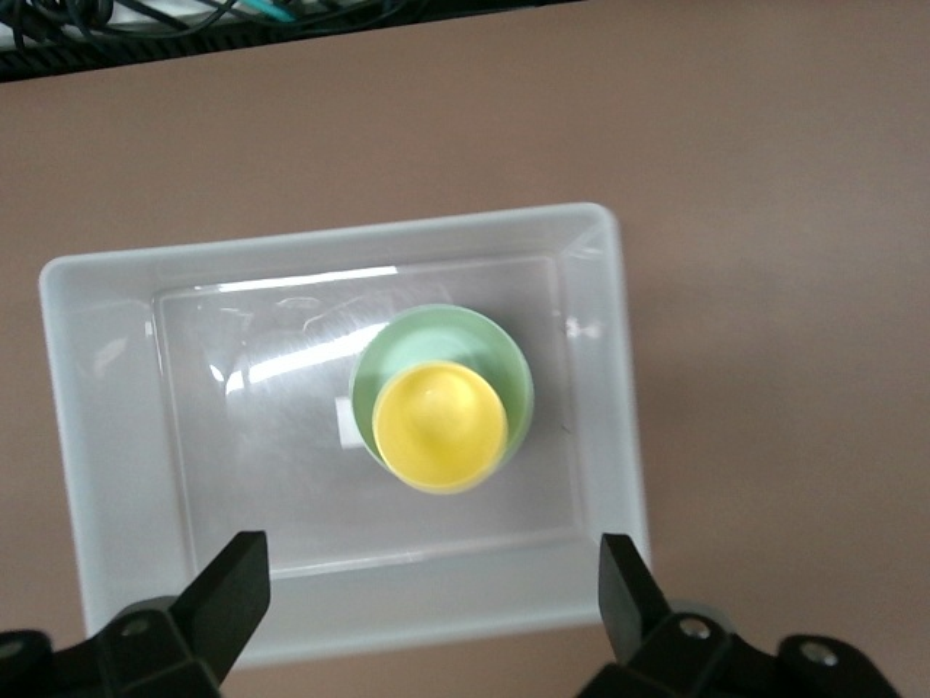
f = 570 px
hand lined up w/ the cup to within 4 centimetres? (Y/N)
Y

Report the depth value at the cup. Say it as you would aloud.
thirty-three centimetres

